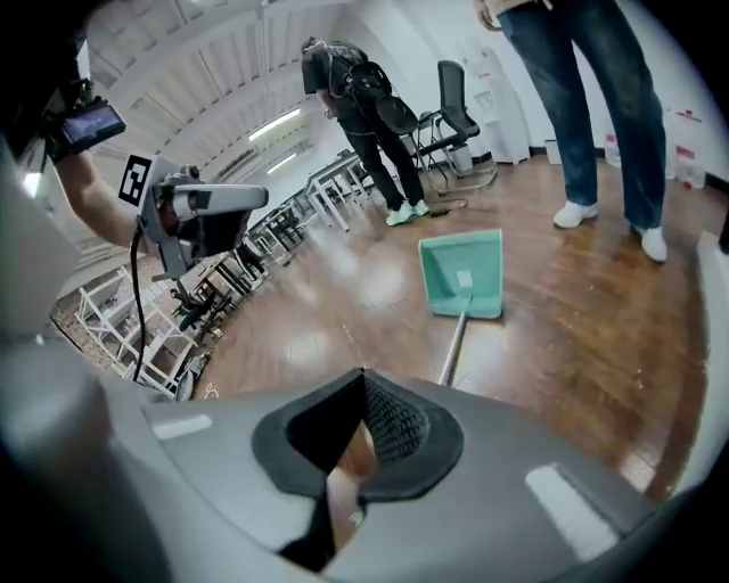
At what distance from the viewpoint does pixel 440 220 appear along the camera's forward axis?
1.04m

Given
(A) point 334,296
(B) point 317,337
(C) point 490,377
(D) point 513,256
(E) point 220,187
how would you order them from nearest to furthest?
(E) point 220,187 < (C) point 490,377 < (D) point 513,256 < (B) point 317,337 < (A) point 334,296

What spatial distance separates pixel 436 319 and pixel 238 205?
585 millimetres

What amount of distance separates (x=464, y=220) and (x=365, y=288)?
708 millimetres

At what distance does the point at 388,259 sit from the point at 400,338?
0.58 metres

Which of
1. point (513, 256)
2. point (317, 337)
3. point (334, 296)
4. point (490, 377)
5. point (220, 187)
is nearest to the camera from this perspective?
point (220, 187)

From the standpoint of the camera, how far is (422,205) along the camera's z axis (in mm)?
1238

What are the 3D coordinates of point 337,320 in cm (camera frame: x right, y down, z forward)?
(-14.2, 16.2, 85.3)

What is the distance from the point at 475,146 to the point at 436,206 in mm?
1193

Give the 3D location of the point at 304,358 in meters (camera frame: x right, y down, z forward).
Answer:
(-0.290, 0.332, 0.761)

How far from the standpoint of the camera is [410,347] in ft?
1.73

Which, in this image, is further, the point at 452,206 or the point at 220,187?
the point at 452,206

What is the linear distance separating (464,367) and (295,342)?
32.67 inches

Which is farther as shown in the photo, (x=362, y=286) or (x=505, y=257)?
(x=362, y=286)

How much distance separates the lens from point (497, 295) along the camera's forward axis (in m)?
0.45

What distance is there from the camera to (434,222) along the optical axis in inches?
41.90

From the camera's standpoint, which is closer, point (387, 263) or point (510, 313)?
point (510, 313)

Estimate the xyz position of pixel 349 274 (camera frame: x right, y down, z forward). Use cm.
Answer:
(-11.4, -9.0, 116.0)

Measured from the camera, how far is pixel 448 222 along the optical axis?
975 mm

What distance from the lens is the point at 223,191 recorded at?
0.14 m

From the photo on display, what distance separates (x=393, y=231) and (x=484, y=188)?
79.8cm

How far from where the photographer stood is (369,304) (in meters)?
0.81

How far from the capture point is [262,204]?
0.573 feet
